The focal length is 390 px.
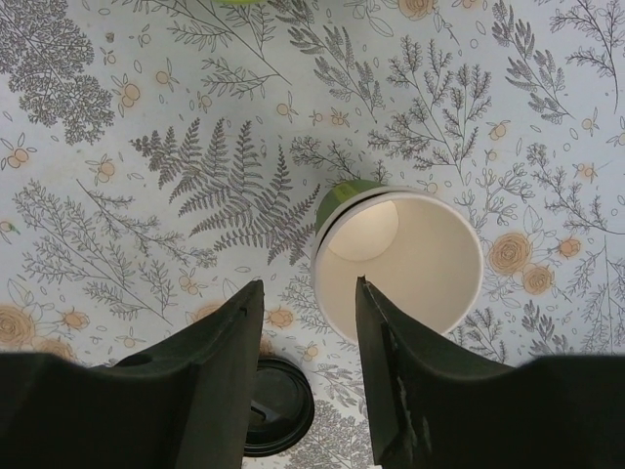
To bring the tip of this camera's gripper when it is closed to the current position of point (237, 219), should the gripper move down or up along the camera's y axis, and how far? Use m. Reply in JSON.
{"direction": "up", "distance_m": 0.035}

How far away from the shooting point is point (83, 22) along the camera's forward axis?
25.9 centimetres

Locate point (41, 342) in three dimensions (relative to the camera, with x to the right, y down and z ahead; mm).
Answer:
(-233, 89, 325)

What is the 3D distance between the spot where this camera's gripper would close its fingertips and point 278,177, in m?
0.168

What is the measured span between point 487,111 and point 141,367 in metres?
0.312

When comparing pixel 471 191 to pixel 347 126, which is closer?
pixel 347 126

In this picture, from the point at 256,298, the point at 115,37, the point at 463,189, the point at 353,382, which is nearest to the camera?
the point at 256,298

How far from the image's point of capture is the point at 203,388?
2.71 inches

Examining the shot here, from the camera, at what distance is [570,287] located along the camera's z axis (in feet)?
1.157

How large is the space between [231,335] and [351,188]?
189 millimetres

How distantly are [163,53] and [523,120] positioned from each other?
27.9cm

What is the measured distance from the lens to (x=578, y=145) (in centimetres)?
31.3

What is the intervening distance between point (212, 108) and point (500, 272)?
0.916ft

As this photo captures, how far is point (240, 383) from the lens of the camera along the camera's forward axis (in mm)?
102

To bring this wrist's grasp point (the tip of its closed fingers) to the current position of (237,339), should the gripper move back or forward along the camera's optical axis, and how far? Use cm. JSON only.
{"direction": "back", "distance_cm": 5.1}

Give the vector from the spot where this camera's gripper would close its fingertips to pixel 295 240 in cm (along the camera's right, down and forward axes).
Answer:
(-1.3, -1.7, 16.8)

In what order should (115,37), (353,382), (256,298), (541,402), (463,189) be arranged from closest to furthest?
1. (541,402)
2. (256,298)
3. (115,37)
4. (463,189)
5. (353,382)

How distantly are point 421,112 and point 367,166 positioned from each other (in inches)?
2.27

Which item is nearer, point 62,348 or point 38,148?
point 38,148

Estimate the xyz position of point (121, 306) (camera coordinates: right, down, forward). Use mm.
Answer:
(-161, 57, 322)

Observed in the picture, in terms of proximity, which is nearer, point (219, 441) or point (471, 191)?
point (219, 441)

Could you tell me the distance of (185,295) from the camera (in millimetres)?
324

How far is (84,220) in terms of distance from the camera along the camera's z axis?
0.298 metres

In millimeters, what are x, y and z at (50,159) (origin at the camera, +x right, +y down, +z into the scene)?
(-196, -59, 283)

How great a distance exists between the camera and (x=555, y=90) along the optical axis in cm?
29.9

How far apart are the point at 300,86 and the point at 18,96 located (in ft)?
0.657

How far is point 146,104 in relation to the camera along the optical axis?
0.909 ft
